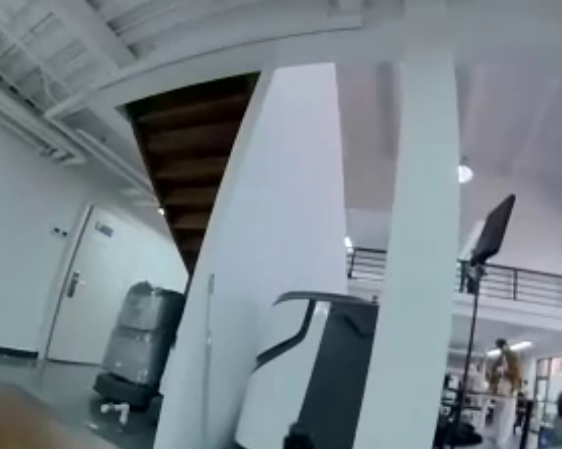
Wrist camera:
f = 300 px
Please tell me the depth of point (13,371) as seen from the camera.
1.88 metres
Which one's further back, point (69,354) or point (229,39)?
point (69,354)
What is the depth value of point (427,83)?
1.19 metres
Estimate how far point (170,158) lies from point (290,114) in the physical scene.
1.24 metres
By how much does the camera's distance to point (170,158) exceed its distance to point (417,120)?
1.65 metres
how far is point (229,39) from point (13,371) in real life
2.97 metres
Compute the depth of point (290,114) in camera coordinates.
2.10 metres
